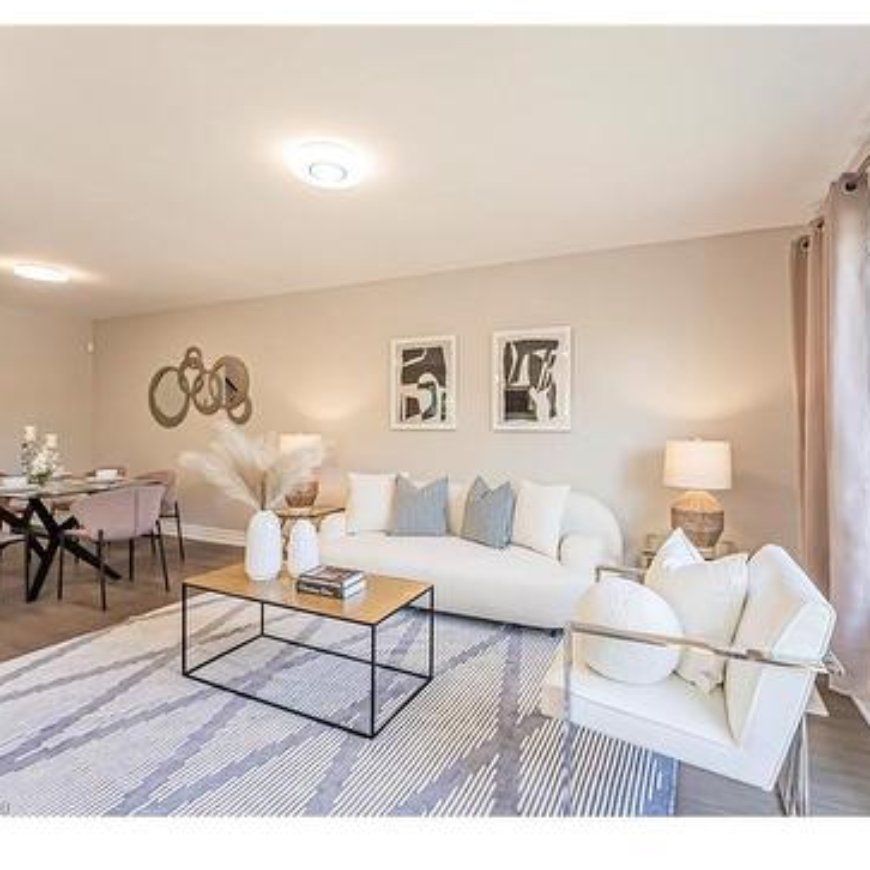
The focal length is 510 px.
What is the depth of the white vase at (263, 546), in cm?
249.8
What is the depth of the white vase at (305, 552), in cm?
254.3
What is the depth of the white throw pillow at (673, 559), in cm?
193.1
